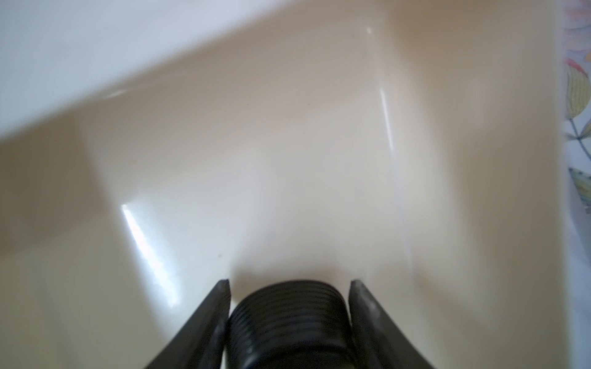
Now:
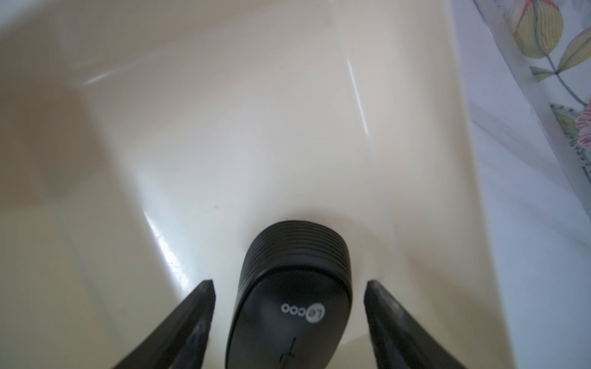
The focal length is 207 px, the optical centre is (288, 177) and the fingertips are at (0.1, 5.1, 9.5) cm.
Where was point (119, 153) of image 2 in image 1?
[116, 200]
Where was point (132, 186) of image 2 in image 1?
[126, 234]
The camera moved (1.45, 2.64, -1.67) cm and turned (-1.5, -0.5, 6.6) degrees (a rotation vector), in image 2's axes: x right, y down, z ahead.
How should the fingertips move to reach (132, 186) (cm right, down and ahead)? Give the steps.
Match in image 1: (126, 234)
Lens distortion: small
Without the rotation = (126, 234) rotated by (1.5, 0.5, -6.6) degrees = (137, 246)
Parallax in y = 246 - 186 = 60 px
Pixels from centre = 246 - 177 = 69 px
Depth = (focal length · move down - pixels from centre · move ahead) / parallax = (207 · 2.64 - 69 · (-1.67)) / 60 = (546.48 - (-115.23)) / 60 = 661.71 / 60 = 11.0 cm
Right of the camera = (x - centre x) · depth / focal length = (132 - 288) · 11.0 / 207 = -8.3 cm
Down from the camera = (y - centre y) · depth / focal length = (186 - 177) · 11.0 / 207 = 0.5 cm
From the fingertips = (right, down, depth) - fingertips = (-8.3, 0.5, 11.0) - (0.1, 5.1, 9.5) = (-8.4, -4.6, 1.5) cm
Between the fingers? no
